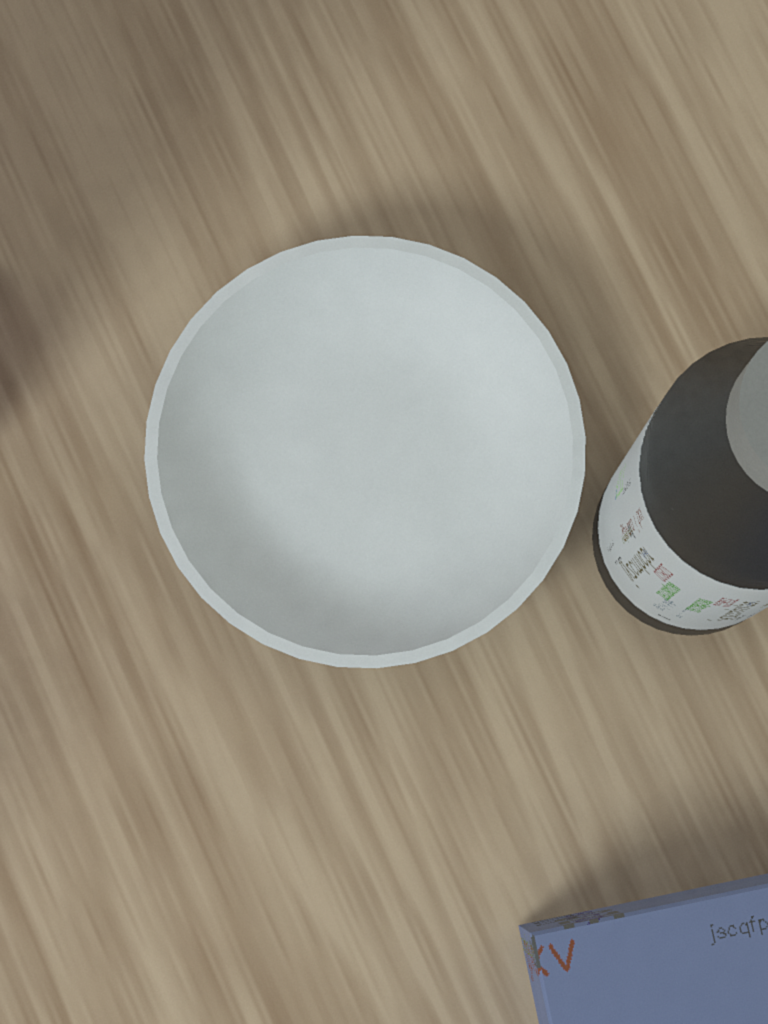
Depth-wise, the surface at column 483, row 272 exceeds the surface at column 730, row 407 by 12.8 cm.
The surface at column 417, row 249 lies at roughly 47.0 cm from the camera.
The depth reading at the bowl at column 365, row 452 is 47.9 cm.
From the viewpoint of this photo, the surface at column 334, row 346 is 48.3 cm away.
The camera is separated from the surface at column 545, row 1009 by 42.6 cm.
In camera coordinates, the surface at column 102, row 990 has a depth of 46.2 cm.
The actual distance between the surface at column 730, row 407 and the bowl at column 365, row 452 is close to 15.4 cm.
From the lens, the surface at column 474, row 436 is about 48.0 cm away.
